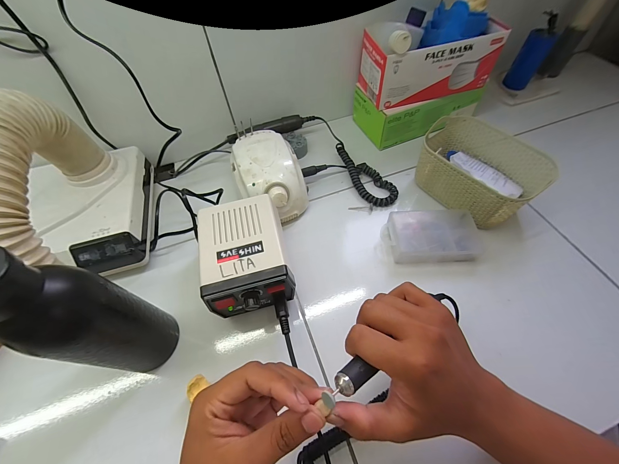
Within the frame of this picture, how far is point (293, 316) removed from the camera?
0.350 m

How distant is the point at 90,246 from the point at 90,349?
177 mm

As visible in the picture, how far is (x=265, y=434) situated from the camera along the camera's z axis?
6.74 inches

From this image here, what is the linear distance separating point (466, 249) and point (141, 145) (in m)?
0.559

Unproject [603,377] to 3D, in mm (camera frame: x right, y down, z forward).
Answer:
(420, 208, 374)

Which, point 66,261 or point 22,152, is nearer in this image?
point 22,152

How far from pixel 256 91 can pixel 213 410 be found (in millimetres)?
542

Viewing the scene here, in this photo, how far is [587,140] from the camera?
0.690m

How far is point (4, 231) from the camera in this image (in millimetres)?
228

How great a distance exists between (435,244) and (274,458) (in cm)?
30.3

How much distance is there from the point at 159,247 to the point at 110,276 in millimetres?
72

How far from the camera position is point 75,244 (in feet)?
1.115

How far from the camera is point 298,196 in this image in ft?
1.321

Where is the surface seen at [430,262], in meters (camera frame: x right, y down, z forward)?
(0.171, 0.043, 0.368)

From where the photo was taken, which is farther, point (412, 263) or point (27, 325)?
point (412, 263)

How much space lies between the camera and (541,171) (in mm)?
376

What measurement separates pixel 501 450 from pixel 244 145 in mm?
446

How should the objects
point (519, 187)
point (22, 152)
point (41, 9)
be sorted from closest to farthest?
1. point (22, 152)
2. point (41, 9)
3. point (519, 187)

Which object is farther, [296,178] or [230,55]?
[230,55]

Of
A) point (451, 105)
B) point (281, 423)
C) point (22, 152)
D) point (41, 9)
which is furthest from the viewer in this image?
point (451, 105)

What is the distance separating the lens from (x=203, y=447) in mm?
171

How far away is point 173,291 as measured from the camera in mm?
416

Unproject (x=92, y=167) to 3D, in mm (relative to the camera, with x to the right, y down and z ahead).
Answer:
(-310, -92, 374)
